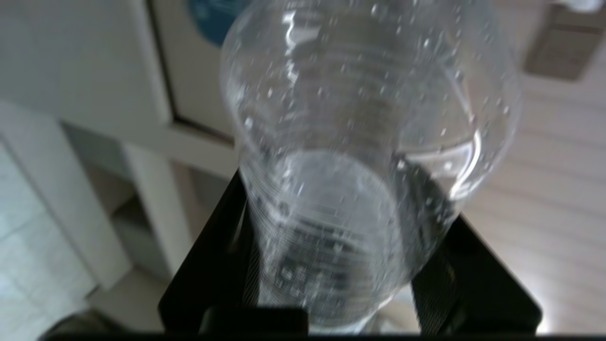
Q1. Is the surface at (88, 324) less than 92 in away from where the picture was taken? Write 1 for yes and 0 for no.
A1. 1

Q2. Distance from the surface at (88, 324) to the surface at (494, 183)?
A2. About 48.4 in.

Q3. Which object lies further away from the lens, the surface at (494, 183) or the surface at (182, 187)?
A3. My answer is the surface at (494, 183).

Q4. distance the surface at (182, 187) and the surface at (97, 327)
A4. 28.8 in or so.

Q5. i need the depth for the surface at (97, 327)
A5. Somewhere near 38.0 in.

